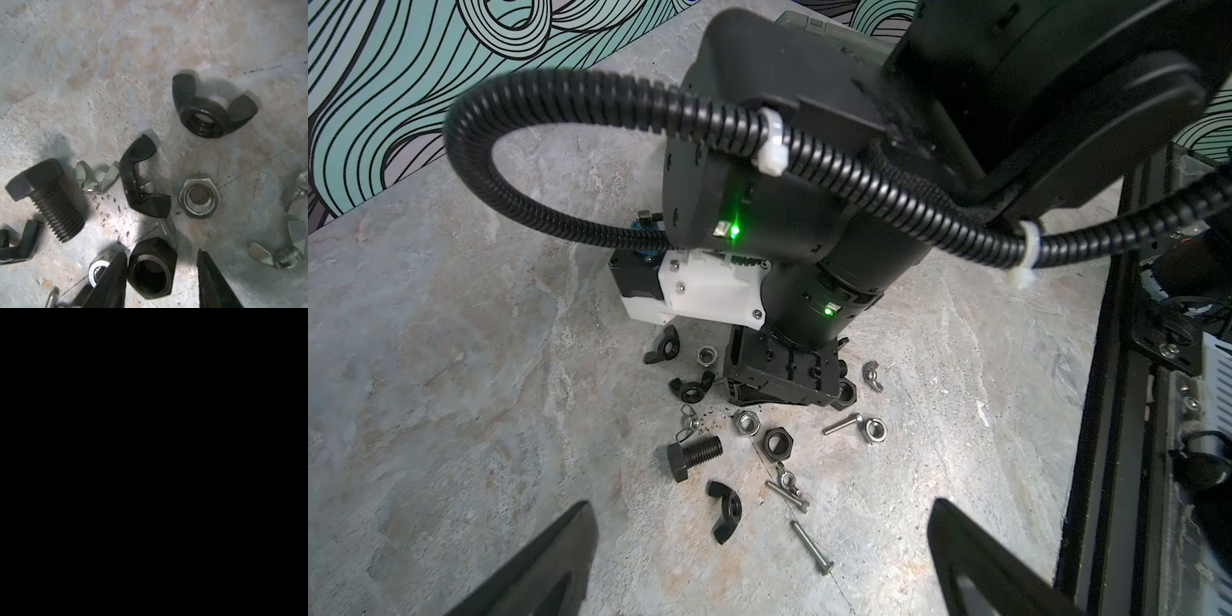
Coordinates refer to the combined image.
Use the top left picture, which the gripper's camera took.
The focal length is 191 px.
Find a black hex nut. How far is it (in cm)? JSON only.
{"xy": [152, 270], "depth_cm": 10.0}
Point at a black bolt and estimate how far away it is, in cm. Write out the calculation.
Location: (49, 198)
Endpoints: (27, 169), (75, 235)
Apparent size = sqrt((75 - 27)^2 + (235 - 169)^2) = 82 px
Actual size ≈ 4.0 cm
Distance from the camera = focal length * actual size / apparent size = 191 * 4.0 / 82 = 9.3 cm
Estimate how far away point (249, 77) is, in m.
0.09
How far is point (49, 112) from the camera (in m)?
0.11
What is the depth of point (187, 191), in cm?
9.7
